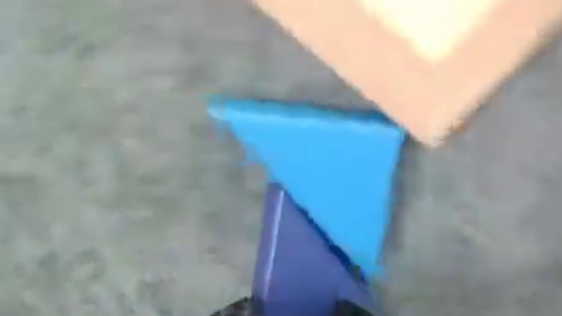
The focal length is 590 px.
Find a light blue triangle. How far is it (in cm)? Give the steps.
Position in the image: (332, 158)
Endpoints: (289, 192), (372, 113)
Size in the image = sqrt((372 - 289)^2 + (192 - 113)^2) = 115 px
Physical size: about 2.2 cm
Depth = focal length * physical size / size in the image = 590 * 2.2 / 115 = 11.3 cm
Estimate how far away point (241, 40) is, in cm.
10.7
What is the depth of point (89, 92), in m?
0.112
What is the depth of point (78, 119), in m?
0.115
